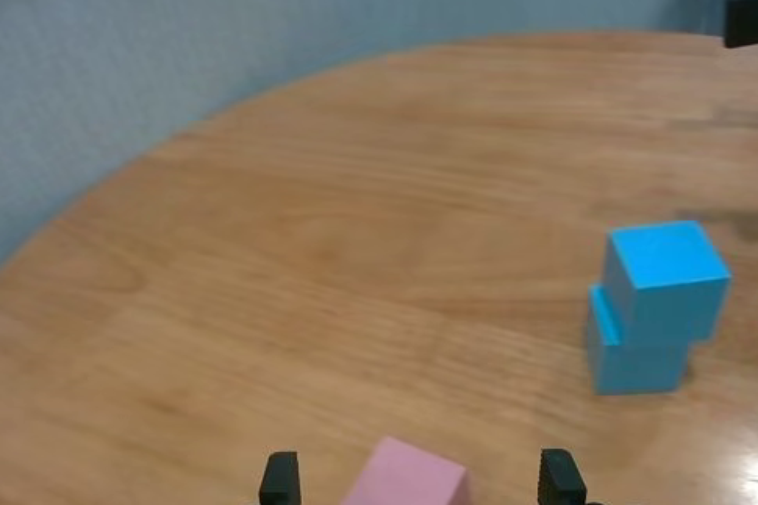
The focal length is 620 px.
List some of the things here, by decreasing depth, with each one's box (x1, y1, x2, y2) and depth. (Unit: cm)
blue cube: [586, 285, 688, 394]; 22.3 cm
blue cube: [603, 222, 730, 347]; 19.1 cm

